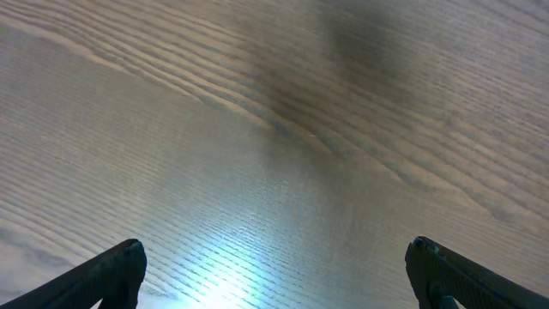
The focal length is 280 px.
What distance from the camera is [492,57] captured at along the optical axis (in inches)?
10.85

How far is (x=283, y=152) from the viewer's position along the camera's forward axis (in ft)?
0.89

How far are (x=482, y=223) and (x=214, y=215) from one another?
0.833 feet

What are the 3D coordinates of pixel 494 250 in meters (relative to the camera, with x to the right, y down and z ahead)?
(0.204, 0.089, 0.258)

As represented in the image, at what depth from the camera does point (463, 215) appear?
26.2 centimetres

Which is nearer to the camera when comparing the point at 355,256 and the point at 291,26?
the point at 355,256

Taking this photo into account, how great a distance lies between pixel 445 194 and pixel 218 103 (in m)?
0.24

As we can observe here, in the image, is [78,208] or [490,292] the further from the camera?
[78,208]

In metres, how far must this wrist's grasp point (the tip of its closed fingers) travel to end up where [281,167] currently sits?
0.18

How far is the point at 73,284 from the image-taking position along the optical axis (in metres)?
0.06

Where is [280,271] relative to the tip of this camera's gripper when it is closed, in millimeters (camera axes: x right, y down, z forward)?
(4, 75, 165)

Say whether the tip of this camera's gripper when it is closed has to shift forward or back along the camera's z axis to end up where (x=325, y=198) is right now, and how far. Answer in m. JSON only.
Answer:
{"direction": "forward", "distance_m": 0.171}

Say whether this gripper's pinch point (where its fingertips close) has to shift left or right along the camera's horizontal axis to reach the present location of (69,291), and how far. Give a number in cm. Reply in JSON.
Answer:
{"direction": "left", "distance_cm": 4.6}

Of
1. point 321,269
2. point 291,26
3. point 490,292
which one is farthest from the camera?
point 291,26

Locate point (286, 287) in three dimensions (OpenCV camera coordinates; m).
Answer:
(0.010, 0.123, 0.259)

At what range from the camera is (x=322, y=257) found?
26.1 centimetres

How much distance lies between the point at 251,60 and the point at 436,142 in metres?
0.20

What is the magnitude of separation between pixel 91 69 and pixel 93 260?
0.28 meters

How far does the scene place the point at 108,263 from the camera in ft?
0.25

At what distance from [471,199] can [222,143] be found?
244 millimetres

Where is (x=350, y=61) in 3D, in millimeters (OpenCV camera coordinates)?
(74, -94, 278)

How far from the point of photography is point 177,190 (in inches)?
10.59

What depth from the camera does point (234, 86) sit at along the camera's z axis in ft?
0.91

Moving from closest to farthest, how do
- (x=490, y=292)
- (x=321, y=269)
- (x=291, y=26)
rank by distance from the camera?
(x=490, y=292)
(x=321, y=269)
(x=291, y=26)

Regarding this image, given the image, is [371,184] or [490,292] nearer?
[490,292]

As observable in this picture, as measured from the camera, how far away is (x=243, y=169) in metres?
0.27

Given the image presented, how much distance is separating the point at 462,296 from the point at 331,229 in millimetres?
197
